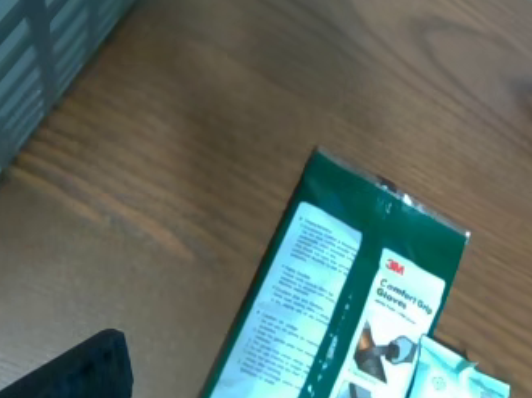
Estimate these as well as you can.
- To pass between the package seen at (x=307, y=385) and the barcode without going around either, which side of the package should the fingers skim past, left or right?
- Right.
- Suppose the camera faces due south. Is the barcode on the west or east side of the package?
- West.
